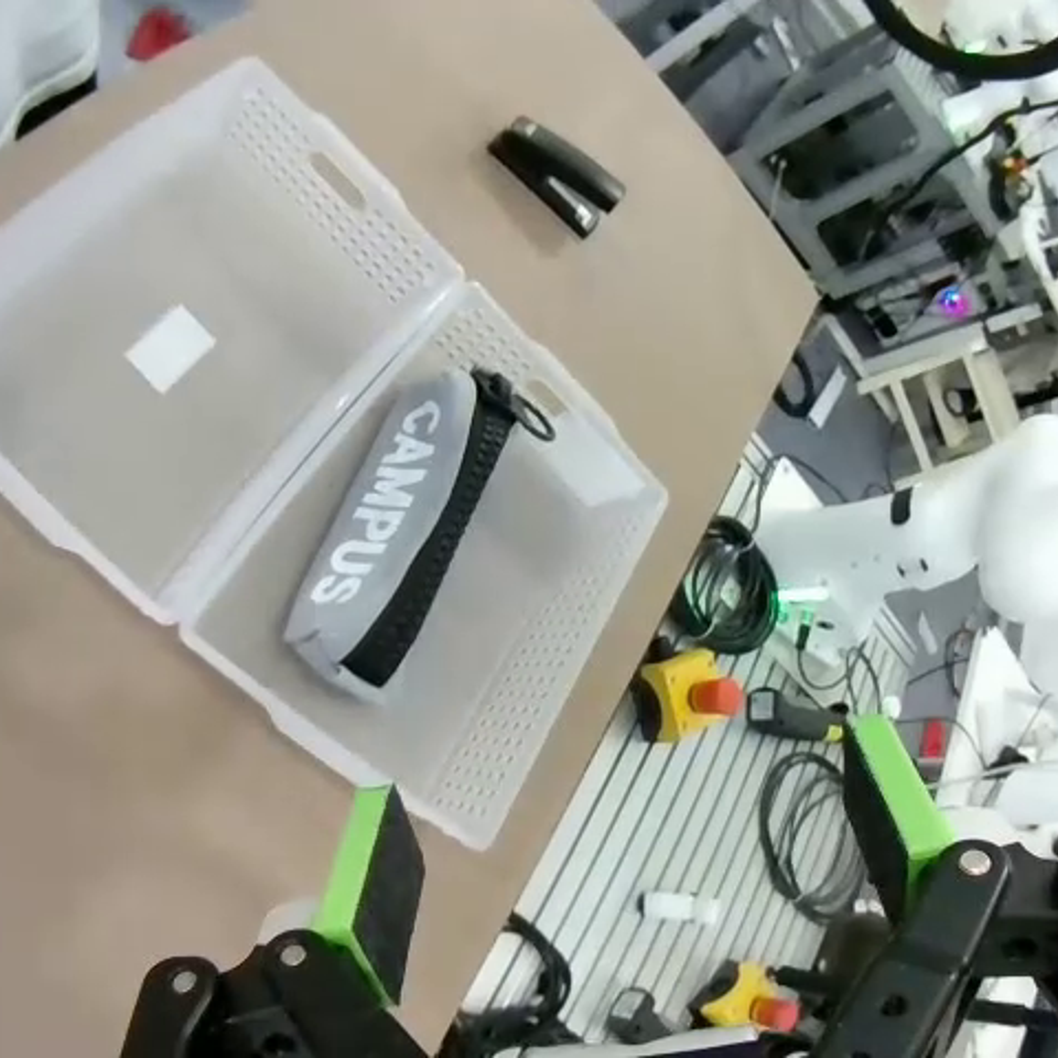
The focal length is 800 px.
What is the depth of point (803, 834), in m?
0.927
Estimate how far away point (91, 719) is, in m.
0.365
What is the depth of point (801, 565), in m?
0.900
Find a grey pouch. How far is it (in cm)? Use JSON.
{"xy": [378, 571], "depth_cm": 42.6}
